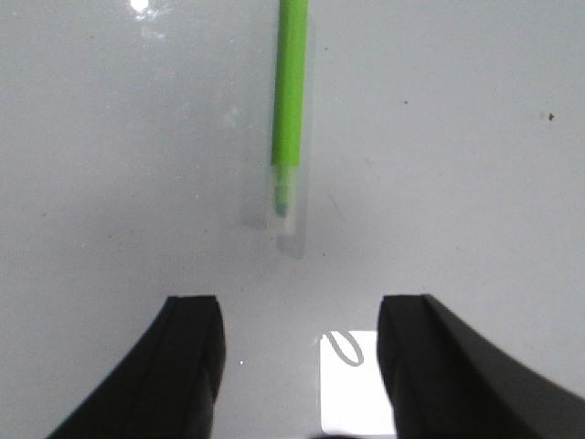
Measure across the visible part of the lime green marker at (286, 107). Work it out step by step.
Actual size ≈ 1.5 cm
Endpoints: (274, 107), (301, 108)
Apparent size = √((301 - 274)² + (108 - 107)²) = 27 px
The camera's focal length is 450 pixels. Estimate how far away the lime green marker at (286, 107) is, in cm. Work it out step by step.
Depth = focal length × actual size / apparent size = 450 × 1.5 / 27 = 25.0 cm
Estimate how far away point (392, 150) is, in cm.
25.1
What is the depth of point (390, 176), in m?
0.250
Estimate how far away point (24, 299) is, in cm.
24.2
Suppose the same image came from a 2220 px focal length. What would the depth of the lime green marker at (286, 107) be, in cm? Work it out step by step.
Depth = focal length × actual size / apparent size = 2220 × 1.5 / 27 = 123.3 cm
